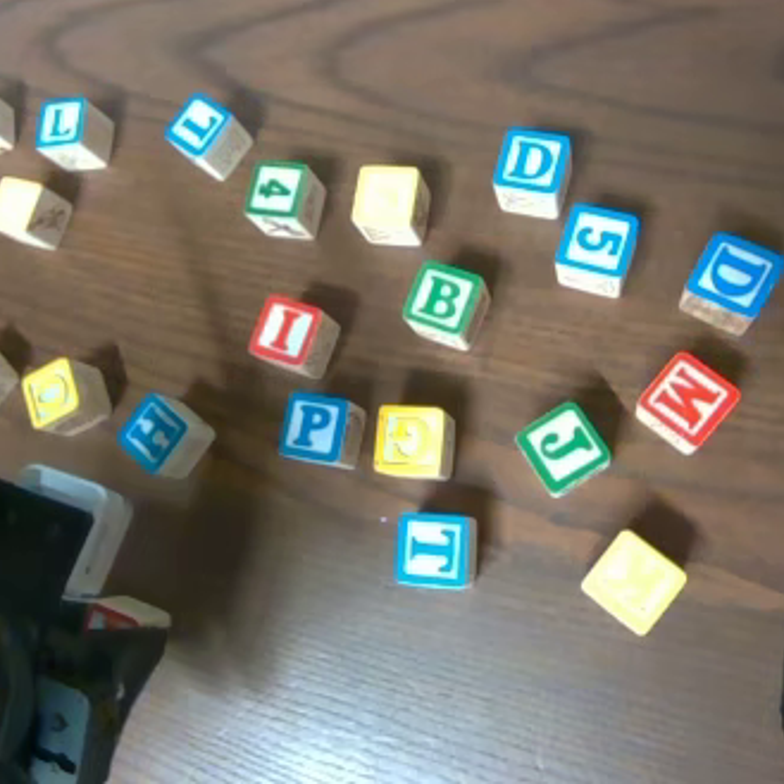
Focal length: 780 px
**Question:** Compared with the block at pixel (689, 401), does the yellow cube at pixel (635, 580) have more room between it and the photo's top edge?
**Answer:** yes

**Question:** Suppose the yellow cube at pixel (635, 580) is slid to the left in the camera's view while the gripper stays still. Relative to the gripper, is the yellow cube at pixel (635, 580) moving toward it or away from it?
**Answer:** toward it

